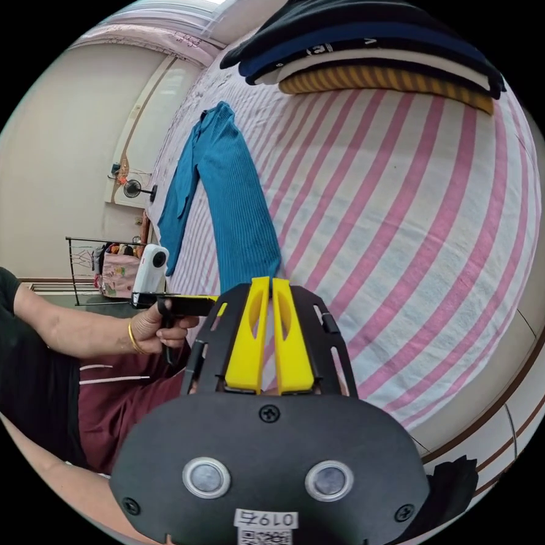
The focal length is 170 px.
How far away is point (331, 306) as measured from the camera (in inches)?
6.41

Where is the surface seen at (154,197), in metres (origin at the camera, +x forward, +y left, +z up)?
(1.294, 1.092, 0.713)

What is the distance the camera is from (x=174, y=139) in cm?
106.9

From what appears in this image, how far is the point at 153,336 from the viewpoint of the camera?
24.5 centimetres

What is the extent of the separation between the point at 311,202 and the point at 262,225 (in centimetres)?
8.5

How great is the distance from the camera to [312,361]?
65mm

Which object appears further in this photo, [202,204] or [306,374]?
[202,204]

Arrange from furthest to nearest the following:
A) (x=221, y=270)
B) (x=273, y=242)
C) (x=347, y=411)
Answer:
(x=221, y=270), (x=273, y=242), (x=347, y=411)

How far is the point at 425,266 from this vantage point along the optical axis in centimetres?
10.4

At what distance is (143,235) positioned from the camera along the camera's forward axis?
158.2cm

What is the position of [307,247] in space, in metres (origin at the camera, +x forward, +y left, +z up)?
(0.188, -0.039, 0.028)

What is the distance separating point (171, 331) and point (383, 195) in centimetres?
33.0

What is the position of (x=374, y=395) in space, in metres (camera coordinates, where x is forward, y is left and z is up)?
(0.125, -0.102, -0.120)

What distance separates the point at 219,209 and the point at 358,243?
295 mm

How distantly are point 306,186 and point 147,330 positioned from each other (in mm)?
320

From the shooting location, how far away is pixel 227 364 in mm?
63

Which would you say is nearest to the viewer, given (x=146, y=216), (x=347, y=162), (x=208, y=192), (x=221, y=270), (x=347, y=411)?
(x=347, y=411)

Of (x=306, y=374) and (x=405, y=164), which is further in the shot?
(x=405, y=164)

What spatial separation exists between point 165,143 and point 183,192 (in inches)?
61.55

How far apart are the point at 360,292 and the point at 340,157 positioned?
148 millimetres

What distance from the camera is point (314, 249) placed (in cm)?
18.1

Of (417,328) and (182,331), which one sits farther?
(182,331)

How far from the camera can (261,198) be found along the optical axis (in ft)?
0.797
